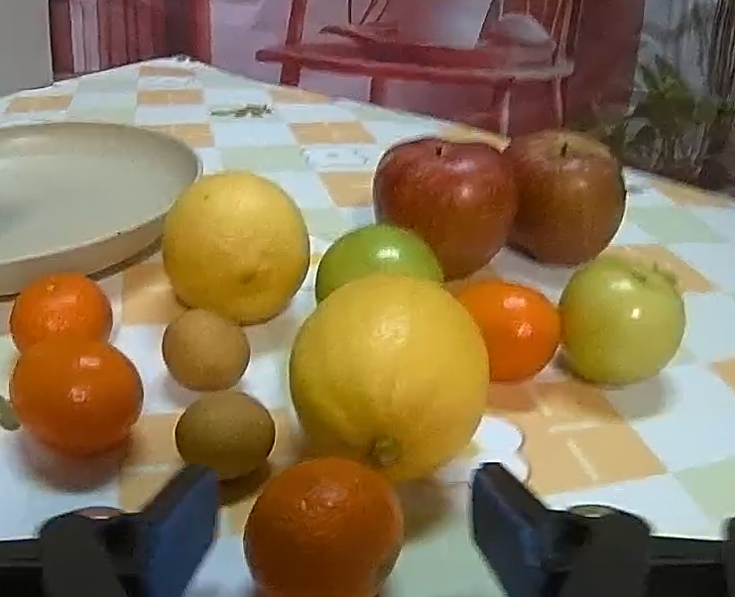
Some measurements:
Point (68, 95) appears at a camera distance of 572 mm.
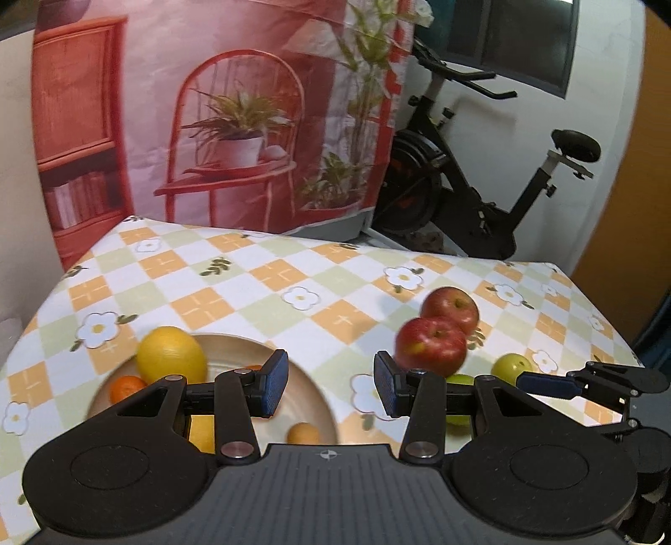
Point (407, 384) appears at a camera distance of 109 mm.
